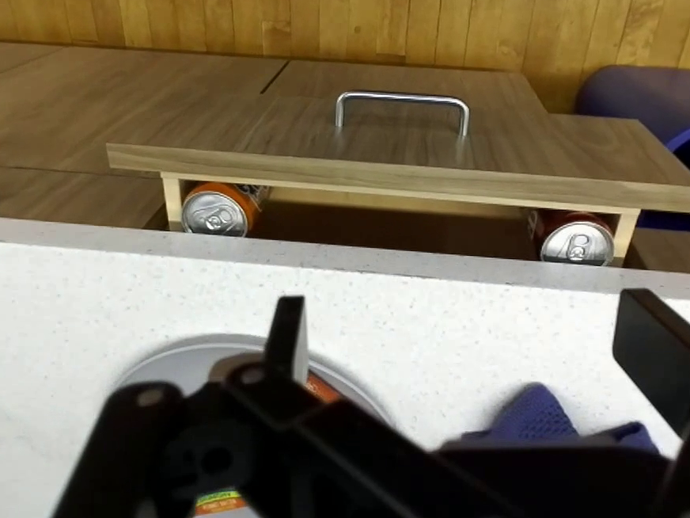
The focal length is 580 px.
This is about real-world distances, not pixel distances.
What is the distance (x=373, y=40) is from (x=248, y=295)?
2.765ft

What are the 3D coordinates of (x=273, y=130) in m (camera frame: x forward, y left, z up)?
(0.462, 0.057, 0.103)

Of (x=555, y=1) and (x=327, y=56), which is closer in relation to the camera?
(x=555, y=1)

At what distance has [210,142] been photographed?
0.434 meters

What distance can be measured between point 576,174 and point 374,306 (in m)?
0.172

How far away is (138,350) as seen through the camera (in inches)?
18.40

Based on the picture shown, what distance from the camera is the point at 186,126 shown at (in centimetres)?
46.6

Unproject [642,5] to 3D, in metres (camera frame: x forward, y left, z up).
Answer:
(1.043, -0.545, 0.463)

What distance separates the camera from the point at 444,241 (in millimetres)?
508

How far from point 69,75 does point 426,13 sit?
64.4 cm

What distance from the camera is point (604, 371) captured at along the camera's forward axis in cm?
42.7

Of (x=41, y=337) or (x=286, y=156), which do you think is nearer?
(x=286, y=156)

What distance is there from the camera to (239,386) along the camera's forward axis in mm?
110

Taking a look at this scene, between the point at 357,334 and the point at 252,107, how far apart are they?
0.226 metres

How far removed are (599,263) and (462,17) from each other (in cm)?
79.3

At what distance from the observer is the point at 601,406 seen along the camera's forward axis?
0.445m

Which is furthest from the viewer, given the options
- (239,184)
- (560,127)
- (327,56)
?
(327,56)

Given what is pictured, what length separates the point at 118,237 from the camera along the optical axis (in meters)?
0.440

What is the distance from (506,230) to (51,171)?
1.544 ft

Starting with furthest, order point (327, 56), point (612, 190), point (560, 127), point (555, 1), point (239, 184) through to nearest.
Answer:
point (327, 56), point (555, 1), point (560, 127), point (239, 184), point (612, 190)

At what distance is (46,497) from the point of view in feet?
1.911

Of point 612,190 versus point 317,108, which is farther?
point 317,108

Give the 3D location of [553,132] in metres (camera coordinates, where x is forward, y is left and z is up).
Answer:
(0.482, -0.175, 0.106)
